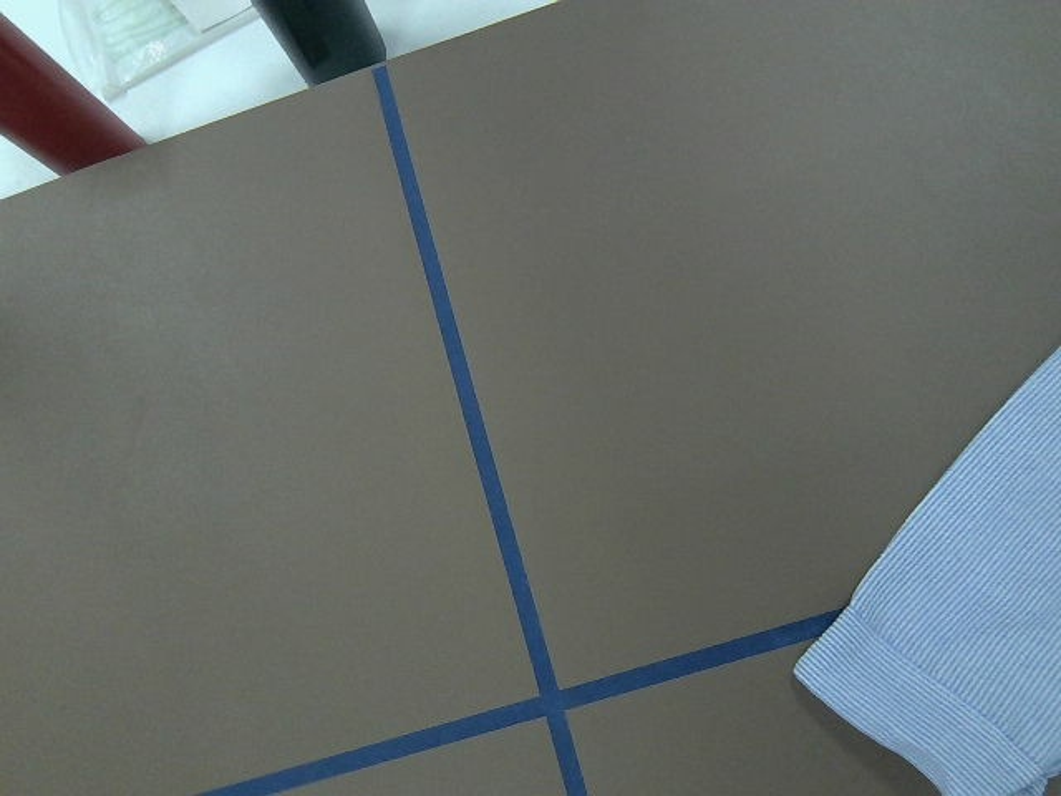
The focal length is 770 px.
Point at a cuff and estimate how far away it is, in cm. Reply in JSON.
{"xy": [856, 672], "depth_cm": 37.2}
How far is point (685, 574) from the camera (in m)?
0.399
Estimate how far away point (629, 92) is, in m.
0.466
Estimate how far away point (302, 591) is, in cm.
42.5
